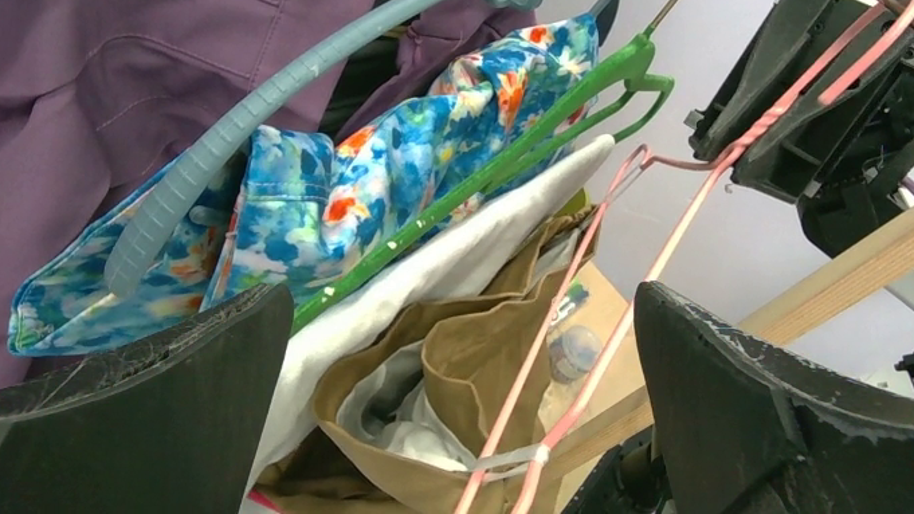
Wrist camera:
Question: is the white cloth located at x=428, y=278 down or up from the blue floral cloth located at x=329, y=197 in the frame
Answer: down

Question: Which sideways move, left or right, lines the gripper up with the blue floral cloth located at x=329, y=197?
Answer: left

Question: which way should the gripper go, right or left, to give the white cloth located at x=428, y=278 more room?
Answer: right

